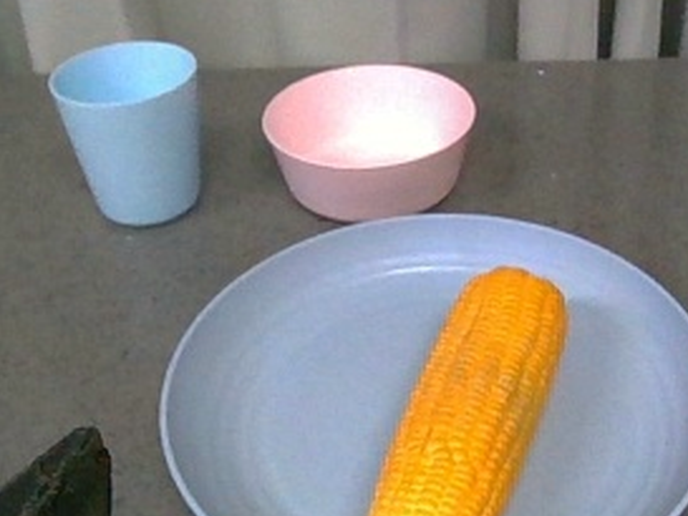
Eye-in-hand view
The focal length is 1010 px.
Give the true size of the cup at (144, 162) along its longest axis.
About 10.1 cm
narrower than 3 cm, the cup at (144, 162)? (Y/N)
N
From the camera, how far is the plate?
About 43.5 cm
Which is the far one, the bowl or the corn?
The bowl
